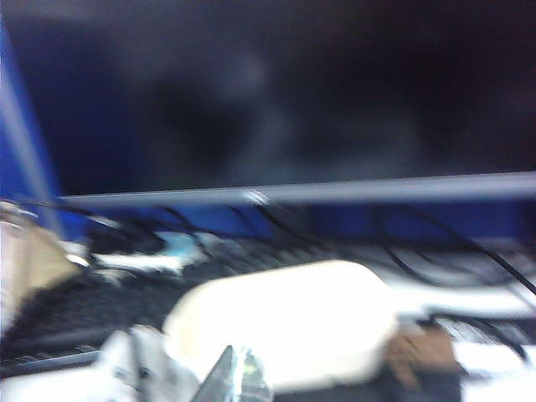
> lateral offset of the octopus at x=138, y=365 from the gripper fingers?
Left 10.6 centimeters.
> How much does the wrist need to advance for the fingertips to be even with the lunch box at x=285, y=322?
20.0 centimeters.
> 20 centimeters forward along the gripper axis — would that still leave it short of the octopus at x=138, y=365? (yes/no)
No.
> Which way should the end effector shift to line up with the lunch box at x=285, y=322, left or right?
Right.
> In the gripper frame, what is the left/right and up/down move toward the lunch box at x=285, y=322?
Right 1.7 centimeters / down 22.3 centimeters.
